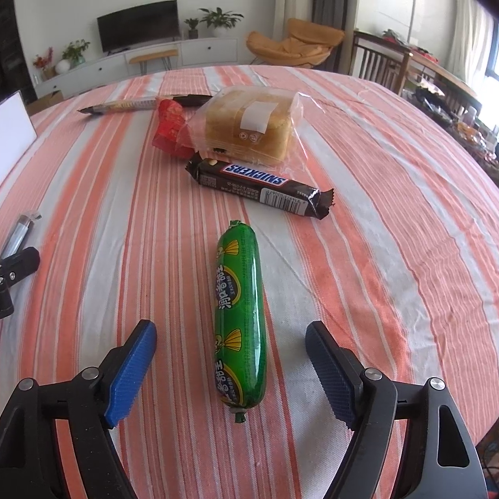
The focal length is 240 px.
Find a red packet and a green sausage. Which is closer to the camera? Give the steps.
Red packet: at (171, 126), depth ~ 19.2 cm
Green sausage: at (240, 315), depth ~ 10.2 cm
Compare the depths: 10.2 < 19.2
Closer to the camera: green sausage
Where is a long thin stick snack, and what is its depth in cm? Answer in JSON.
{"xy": [125, 105], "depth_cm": 27.2}
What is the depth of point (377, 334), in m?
0.11
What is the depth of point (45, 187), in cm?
19.5
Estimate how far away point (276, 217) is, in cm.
16.1
